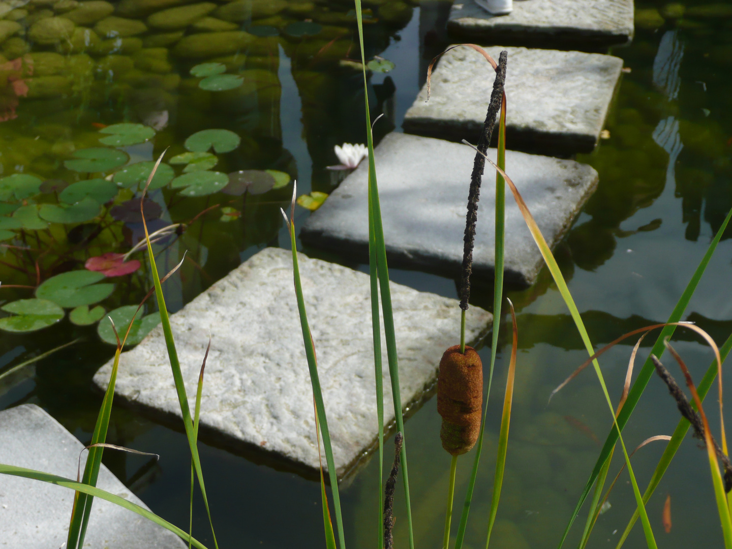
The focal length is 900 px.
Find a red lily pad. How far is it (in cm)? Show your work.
Pixel: (112, 264)
Endpoints: (84, 264), (139, 266)
Span in the image = √((139 - 84)² + (266 - 264)²) = 55 px
Real span ≈ 10.6 cm
Depth = focal length · real span / span in the image = 900 · 10.6 / 55 = 173.5 cm
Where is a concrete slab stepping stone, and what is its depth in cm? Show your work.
Pixel: (278, 359)
Endpoints: (94, 380), (486, 330)
Span in the image = √((486 - 94)² + (380 - 330)²) = 395 px
Real span ≈ 68.2 cm
Depth = focal length · real span / span in the image = 900 · 68.2 / 395 = 155.4 cm
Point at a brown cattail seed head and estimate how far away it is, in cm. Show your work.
Pixel: (460, 399)
Endpoints: (459, 346), (459, 454)
Span in the image = 454 - 346 = 108 px
Real span ≈ 11.3 cm
Depth = focal length · real span / span in the image = 900 · 11.3 / 108 = 94.2 cm
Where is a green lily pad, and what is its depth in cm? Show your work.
Pixel: (74, 288)
Endpoints: (36, 291), (113, 286)
Span in the image = √((113 - 36)² + (291 - 286)²) = 77 px
Real span ≈ 14.6 cm
Depth = focal length · real span / span in the image = 900 · 14.6 / 77 = 170.6 cm
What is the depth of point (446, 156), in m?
2.065
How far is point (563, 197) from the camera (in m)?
1.900
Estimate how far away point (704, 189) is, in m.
1.960
